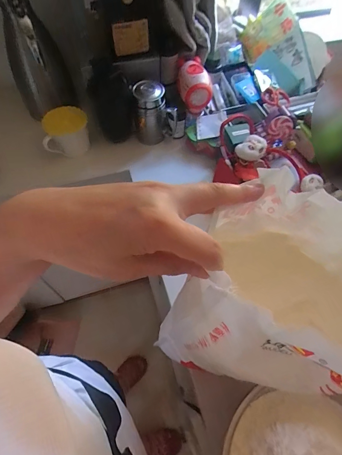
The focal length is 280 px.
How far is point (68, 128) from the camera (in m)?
0.621
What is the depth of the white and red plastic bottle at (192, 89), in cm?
70.7
